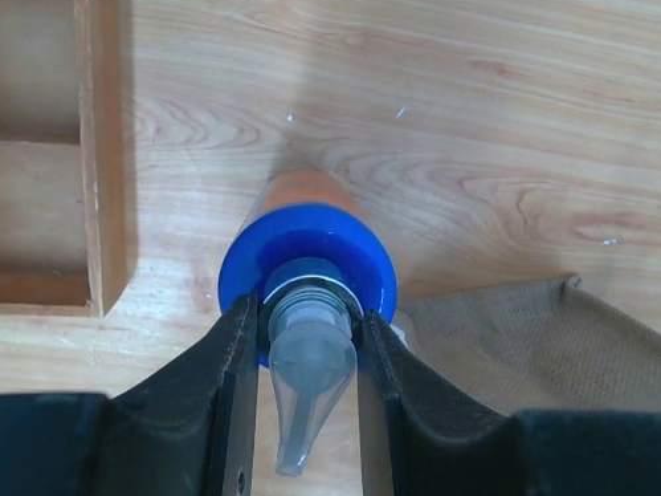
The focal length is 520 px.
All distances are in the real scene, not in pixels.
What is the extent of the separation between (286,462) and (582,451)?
97 millimetres

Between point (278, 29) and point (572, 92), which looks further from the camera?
point (572, 92)

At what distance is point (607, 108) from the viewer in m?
0.316

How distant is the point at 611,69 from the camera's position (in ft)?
1.017

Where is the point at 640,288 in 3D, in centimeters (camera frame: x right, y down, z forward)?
(21.1, 2.8, 35.6)

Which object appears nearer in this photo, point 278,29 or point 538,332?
point 278,29

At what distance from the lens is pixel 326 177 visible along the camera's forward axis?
27.9 centimetres

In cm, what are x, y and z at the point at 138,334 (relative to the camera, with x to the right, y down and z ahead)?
(-12.2, 5.5, 32.4)

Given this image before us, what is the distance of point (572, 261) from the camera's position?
34.4 cm

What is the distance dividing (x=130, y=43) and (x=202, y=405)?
0.843 ft

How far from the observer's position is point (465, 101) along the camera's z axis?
0.305 m

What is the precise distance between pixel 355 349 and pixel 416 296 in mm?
214

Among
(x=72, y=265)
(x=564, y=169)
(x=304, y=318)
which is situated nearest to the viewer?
(x=304, y=318)

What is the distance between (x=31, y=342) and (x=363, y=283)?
259 mm

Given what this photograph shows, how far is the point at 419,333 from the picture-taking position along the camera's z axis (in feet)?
1.001

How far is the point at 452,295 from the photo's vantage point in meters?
0.340

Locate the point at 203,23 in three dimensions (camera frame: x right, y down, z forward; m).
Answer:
(-0.069, -0.121, 0.277)

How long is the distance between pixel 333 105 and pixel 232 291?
0.172m

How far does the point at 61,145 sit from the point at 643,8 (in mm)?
337

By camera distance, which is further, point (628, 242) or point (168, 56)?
point (628, 242)

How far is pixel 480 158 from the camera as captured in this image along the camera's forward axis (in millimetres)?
317

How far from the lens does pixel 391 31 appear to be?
0.289 meters

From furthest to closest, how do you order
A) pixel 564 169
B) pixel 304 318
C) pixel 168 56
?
pixel 564 169, pixel 168 56, pixel 304 318
